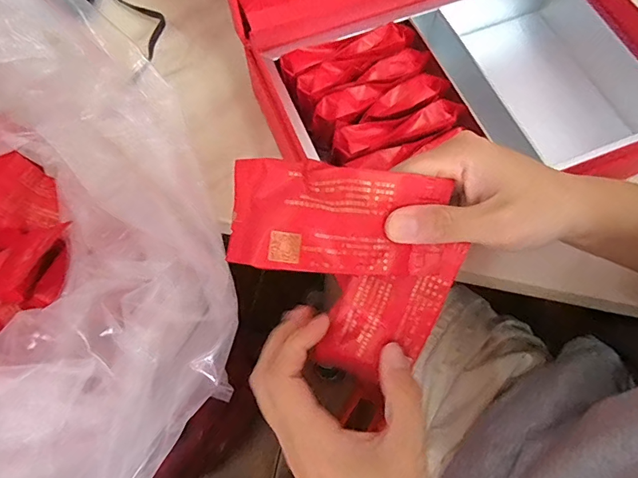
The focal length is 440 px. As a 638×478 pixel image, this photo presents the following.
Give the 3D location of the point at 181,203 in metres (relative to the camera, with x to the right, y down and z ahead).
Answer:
(-0.106, -0.028, 0.339)

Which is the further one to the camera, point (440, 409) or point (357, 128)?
point (440, 409)

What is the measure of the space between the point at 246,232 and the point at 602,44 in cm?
43.4

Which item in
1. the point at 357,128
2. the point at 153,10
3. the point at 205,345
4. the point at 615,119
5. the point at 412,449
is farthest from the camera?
the point at 153,10

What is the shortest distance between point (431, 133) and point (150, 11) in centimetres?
34.6

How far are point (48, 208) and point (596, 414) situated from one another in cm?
46.8

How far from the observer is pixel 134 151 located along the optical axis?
34.2 cm

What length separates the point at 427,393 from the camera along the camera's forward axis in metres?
0.508

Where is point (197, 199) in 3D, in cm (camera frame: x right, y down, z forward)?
(-9.4, -3.1, 34.0)

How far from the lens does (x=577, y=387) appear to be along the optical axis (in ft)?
1.350

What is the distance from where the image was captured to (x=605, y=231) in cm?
25.2

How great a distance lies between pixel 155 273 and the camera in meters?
0.307

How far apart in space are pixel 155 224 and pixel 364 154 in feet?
0.580

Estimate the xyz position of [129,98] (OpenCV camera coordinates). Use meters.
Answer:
(-0.144, -0.107, 0.336)

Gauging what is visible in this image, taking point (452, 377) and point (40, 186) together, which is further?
point (452, 377)

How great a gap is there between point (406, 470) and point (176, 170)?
26.6 cm

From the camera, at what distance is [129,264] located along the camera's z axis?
31.3 centimetres

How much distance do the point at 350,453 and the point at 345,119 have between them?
27.0 centimetres

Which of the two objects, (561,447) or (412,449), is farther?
(561,447)

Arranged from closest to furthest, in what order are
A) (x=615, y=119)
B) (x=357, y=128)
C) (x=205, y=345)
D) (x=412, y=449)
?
(x=412, y=449), (x=205, y=345), (x=357, y=128), (x=615, y=119)

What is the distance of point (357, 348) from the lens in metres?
0.252

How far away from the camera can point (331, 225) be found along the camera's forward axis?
21.7 cm

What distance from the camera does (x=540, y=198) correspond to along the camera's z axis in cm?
22.4
